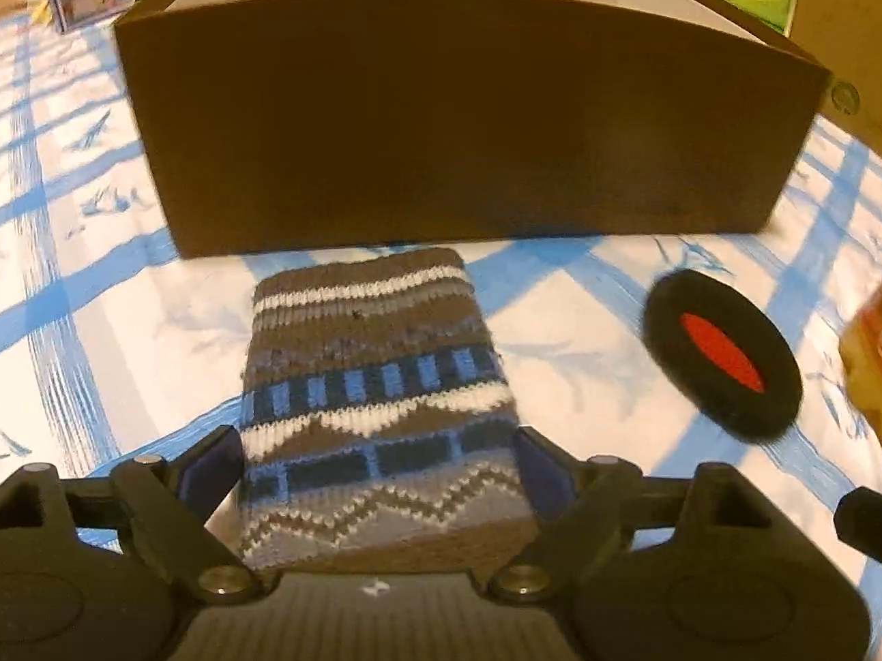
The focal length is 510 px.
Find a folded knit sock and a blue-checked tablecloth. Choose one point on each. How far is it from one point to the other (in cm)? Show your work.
Folded knit sock: at (383, 397), depth ≈ 14.9 cm
Blue-checked tablecloth: at (48, 302), depth ≈ 21.4 cm
Offset in the image plane ≈ 16.6 cm
Depth offset = 21.4 - 14.9 = 6.5 cm
Total distance = sqrt(offset in the image plane^2 + depth offset^2) = sqrt(16.6^2 + 6.5^2) = 17.8 cm
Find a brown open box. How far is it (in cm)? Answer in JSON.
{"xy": [458, 118], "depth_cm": 18.6}
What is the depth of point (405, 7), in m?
0.152
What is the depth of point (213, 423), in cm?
17.3
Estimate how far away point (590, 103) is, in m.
0.183
